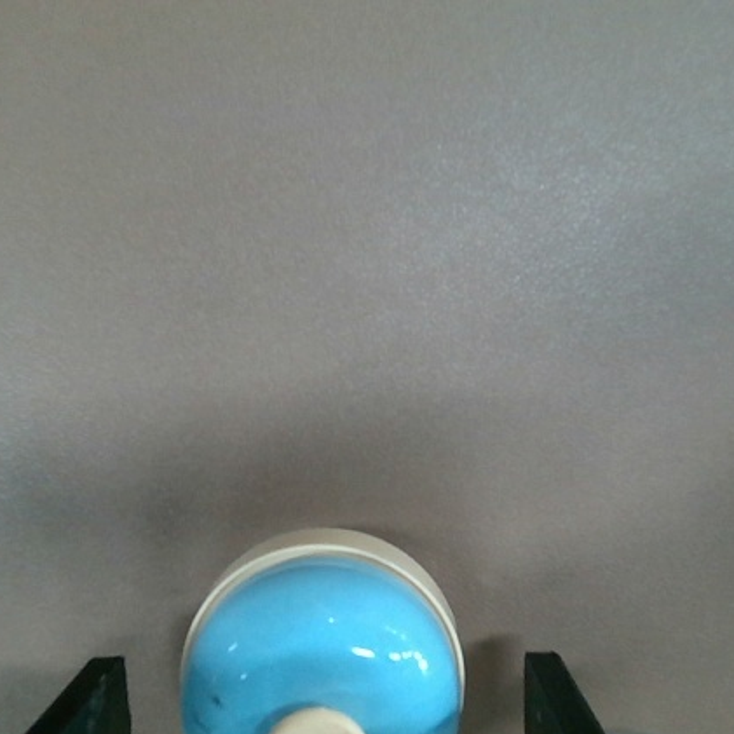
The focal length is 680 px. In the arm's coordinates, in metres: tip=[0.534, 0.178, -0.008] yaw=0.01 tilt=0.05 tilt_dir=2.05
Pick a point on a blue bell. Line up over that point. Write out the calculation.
Blue bell: pixel (323, 682)
Where the gripper would land: (325, 666)
Offset right in the picture: about 0.003 m
Offset up in the picture: about 0.018 m, ignoring height (the point only appears below the landing spot because of the viewpoint)
Picture right, in the arm's axes = (cos(yaw), sin(yaw)) = (cos(0.01), sin(0.01)) = (1.000, 0.010)
Picture up, in the arm's axes = (-sin(yaw), cos(yaw)) = (-0.010, 1.000)
Move = offset right * picture right + offset up * picture up = 0.003 * (1.000, 0.010) + 0.018 * (-0.010, 1.000) = (0.003, 0.018) m
New position = tip + move = (0.534, 0.178) + (0.003, 0.018) = (0.537, 0.196) m
Distance to move = sqrt(0.003^2 + 0.018^2) = 0.018 m
Already lined up (within 0.02 m)? 0.018 < 0.02, so yes
